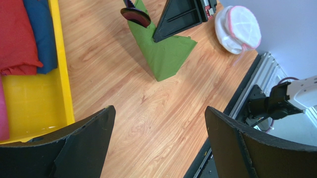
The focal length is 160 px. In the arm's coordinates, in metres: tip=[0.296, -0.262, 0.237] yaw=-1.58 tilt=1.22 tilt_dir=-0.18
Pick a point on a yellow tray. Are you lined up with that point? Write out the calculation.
Yellow tray: at (63, 74)
Where the gripper would land if it went straight down: (116, 127)
Gap right in the image ≈ -0.108 m
Gap up in the image ≈ 0.078 m
Image right, in the arm's axes = (cos(yaw), sin(yaw)) = (cos(-1.58), sin(-1.58)) = (-0.009, -1.000)
Image up, in the arm's axes = (-sin(yaw), cos(yaw)) = (1.000, -0.009)
Move = gap right * image right + gap up * image up = -0.108 * (-0.009, -1.000) + 0.078 * (1.000, -0.009) = (0.079, 0.107) m
Target = tip + move = (0.296, -0.262) + (0.079, 0.107) = (0.375, -0.155) m
Length of the move = sqrt(0.079^2 + 0.107^2) = 0.133 m
Lined up (within 0.02 m)? 0.133 >= 0.02, so no
